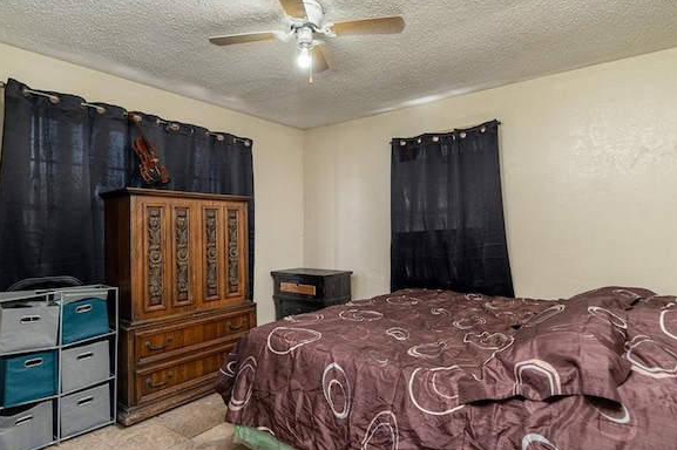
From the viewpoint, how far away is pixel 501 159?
305 cm

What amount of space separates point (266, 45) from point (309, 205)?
7.42 feet

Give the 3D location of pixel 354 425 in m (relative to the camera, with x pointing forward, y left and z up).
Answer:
(1.49, -0.07, -0.82)

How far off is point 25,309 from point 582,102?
3.93 metres

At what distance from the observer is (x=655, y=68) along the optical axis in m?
2.39

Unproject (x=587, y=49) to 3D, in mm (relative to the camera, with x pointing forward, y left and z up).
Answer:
(2389, -1678, 1181)

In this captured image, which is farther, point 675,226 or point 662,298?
point 675,226

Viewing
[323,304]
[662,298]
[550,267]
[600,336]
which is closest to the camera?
[600,336]

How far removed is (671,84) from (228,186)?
3.51 meters

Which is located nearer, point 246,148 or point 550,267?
point 550,267

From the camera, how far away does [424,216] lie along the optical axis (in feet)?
11.1

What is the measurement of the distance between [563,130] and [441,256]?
1.40 m

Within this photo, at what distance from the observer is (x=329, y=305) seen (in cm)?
359

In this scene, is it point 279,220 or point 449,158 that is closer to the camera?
point 449,158

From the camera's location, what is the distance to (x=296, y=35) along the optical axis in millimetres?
2086

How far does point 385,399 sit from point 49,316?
208 cm

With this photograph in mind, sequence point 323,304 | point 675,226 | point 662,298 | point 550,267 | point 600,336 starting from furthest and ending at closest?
point 323,304, point 550,267, point 675,226, point 662,298, point 600,336

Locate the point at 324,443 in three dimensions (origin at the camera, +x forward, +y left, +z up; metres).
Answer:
(1.56, 0.06, -0.93)

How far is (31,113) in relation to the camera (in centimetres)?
240

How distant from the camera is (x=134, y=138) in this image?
2917 mm

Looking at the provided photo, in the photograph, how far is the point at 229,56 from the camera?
99.6 inches

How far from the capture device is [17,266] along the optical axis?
237 centimetres

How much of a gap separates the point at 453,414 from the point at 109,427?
91.8 inches
